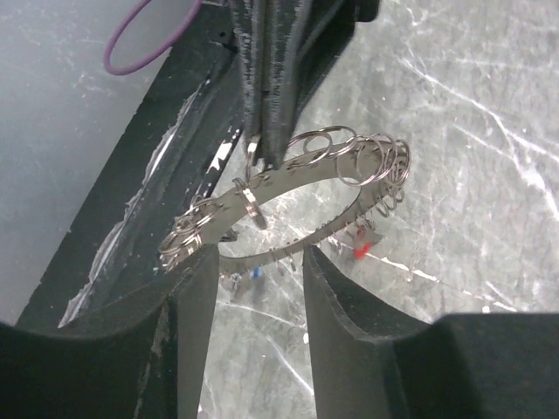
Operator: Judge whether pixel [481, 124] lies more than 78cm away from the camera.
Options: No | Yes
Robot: No
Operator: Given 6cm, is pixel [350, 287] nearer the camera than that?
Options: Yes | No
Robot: No
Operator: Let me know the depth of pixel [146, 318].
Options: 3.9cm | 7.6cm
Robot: 7.6cm
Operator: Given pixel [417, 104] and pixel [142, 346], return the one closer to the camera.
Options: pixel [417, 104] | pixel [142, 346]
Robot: pixel [142, 346]
